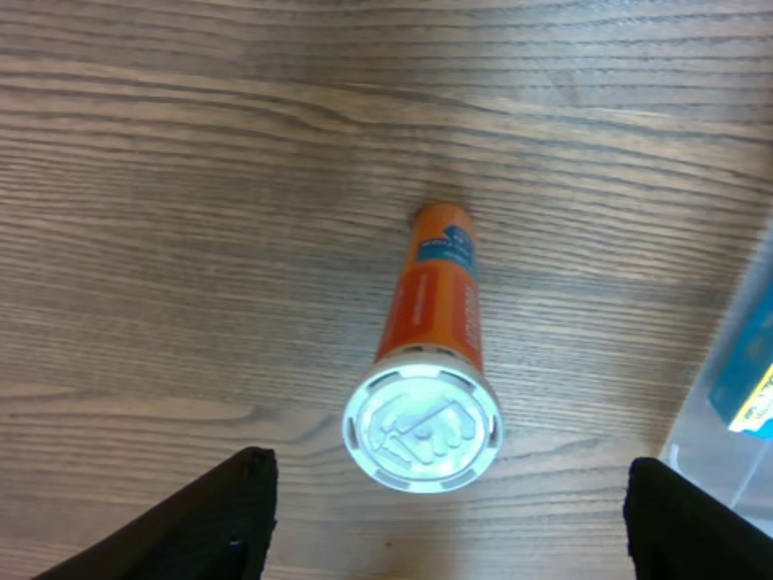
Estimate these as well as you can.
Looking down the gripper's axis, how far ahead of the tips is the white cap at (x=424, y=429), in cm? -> ~1.4cm
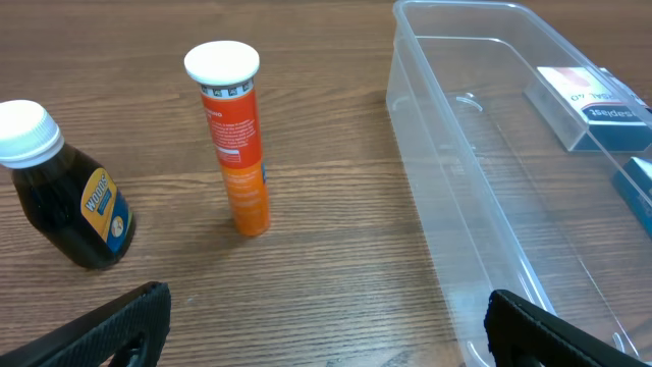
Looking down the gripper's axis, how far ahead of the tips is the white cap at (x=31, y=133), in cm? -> ~8.0cm
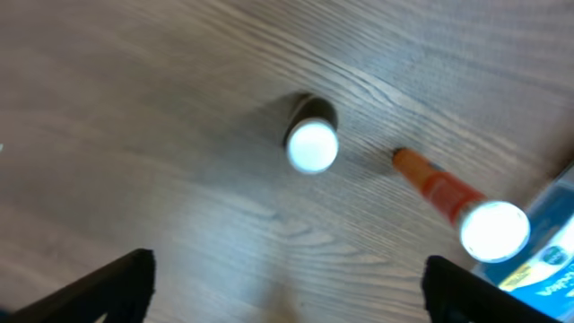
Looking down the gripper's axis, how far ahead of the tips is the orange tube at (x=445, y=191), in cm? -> ~9.3cm
